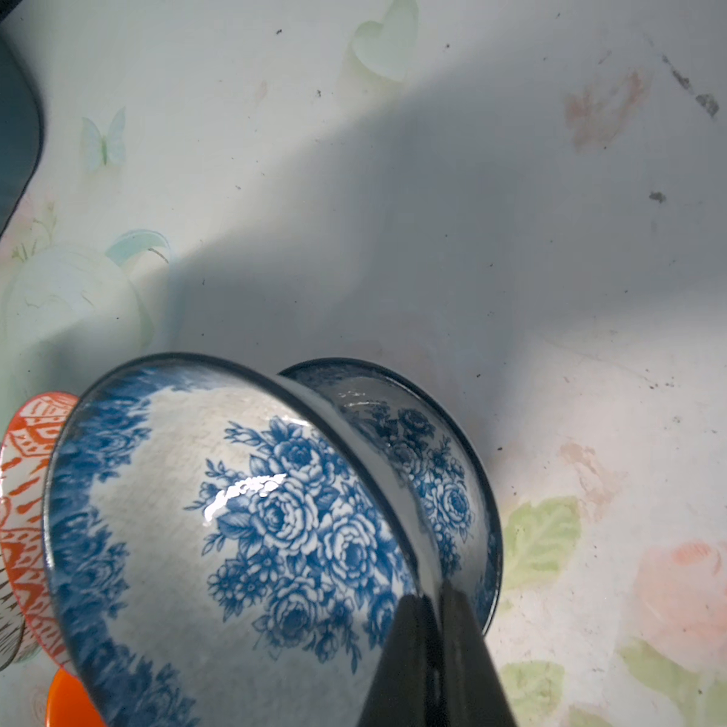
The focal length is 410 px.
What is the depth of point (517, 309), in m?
0.179
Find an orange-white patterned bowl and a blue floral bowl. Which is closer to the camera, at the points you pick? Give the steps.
Orange-white patterned bowl: at (27, 445), depth ≈ 19.3 cm
Blue floral bowl: at (242, 536), depth ≈ 14.2 cm
Depths: 14.2 < 19.3
Answer: blue floral bowl
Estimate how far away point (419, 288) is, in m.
0.194
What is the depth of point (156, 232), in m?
0.252
